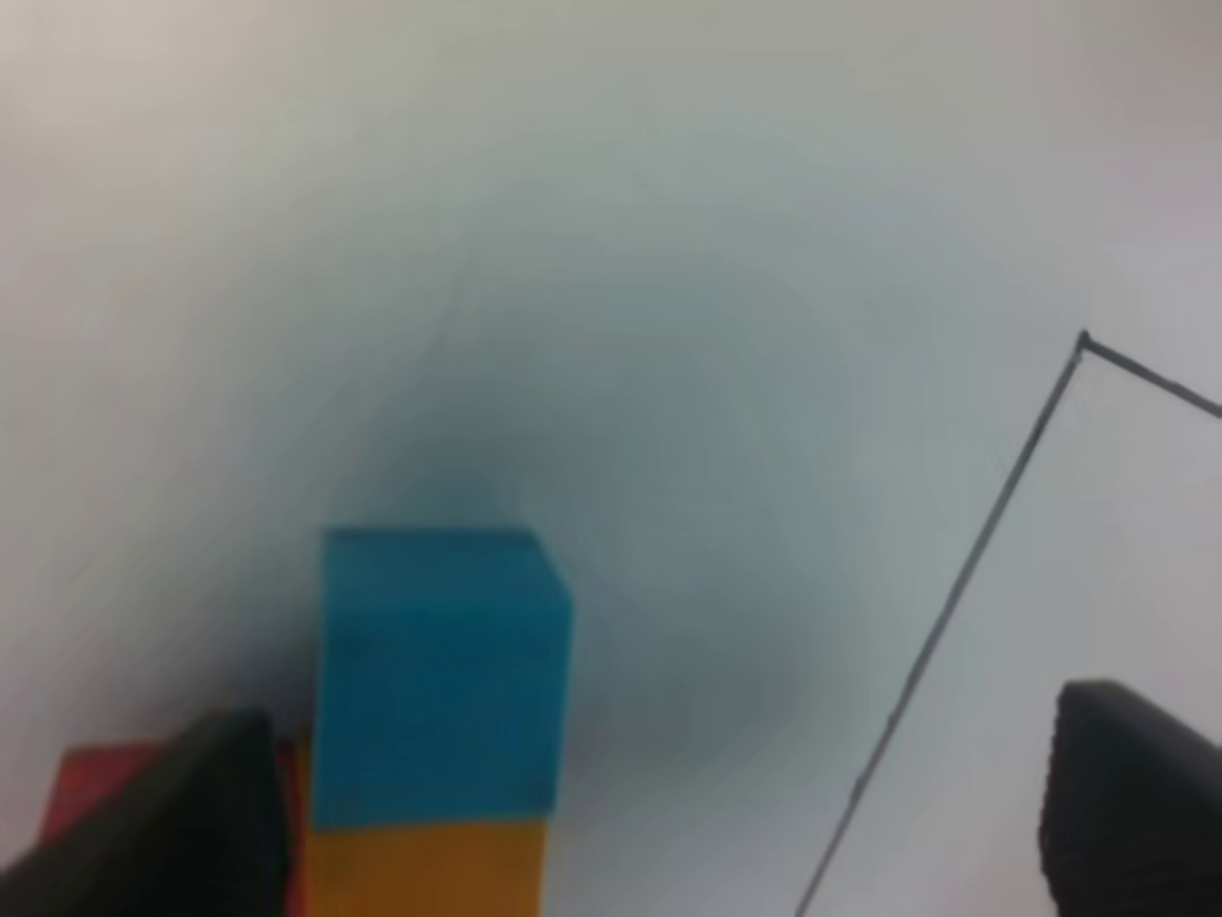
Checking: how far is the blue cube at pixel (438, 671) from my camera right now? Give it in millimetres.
Around 172 mm
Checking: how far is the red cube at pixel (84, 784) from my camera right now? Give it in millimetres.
Around 194 mm
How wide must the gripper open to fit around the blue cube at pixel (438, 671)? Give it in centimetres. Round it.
Around 4 cm
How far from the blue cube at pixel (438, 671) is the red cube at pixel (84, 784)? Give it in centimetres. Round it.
Around 7 cm
